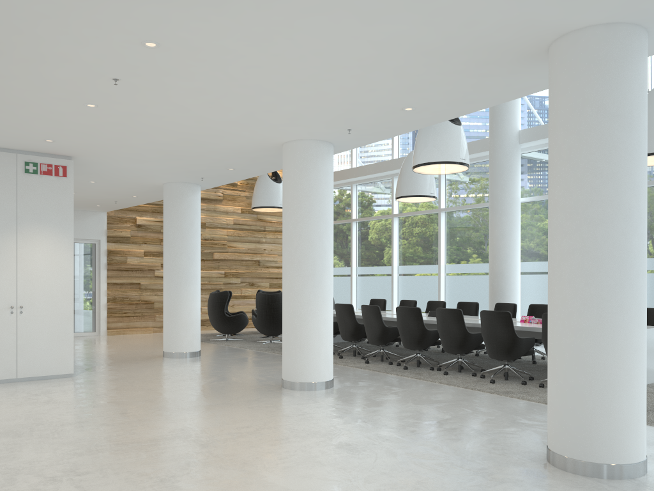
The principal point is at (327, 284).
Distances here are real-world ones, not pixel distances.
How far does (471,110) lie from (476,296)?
8298 millimetres

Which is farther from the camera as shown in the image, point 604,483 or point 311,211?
point 311,211

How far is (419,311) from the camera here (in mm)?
8494

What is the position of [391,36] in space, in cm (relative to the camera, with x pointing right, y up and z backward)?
(46, 178, -407)

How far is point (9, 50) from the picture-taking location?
4.32m

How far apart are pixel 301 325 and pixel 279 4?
410 cm

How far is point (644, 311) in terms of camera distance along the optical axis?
3941 millimetres

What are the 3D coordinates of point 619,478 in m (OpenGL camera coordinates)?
(1.99, -1.32, -3.85)

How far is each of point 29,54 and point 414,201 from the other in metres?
8.81

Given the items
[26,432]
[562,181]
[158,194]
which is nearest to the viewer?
[562,181]

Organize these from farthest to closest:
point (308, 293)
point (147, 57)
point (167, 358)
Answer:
1. point (167, 358)
2. point (308, 293)
3. point (147, 57)

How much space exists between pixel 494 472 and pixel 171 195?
7.72 metres

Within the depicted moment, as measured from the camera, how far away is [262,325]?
1226cm

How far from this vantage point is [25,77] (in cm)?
488

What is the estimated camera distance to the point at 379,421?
5.45 m

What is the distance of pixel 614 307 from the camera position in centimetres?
385

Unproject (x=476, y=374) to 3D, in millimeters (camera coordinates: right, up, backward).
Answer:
(2122, -1276, -8025)

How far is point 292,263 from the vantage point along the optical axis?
277 inches

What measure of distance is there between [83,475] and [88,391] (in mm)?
3247

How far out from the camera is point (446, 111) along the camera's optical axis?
19.2 feet

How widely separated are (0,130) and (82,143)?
3.05ft

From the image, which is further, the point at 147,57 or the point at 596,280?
the point at 147,57

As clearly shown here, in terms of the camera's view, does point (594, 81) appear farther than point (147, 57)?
No
